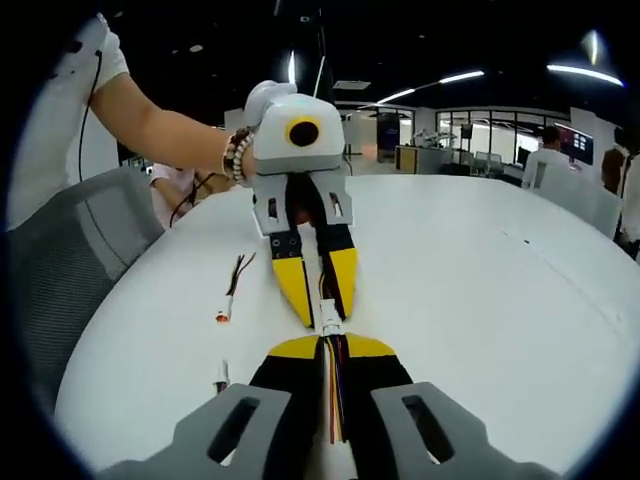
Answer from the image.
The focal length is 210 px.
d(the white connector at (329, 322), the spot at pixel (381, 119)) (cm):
616.6
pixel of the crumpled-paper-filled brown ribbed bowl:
no crumpled-paper-filled brown ribbed bowl in view
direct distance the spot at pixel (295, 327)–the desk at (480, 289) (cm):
16.1
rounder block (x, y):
no rounder block in view
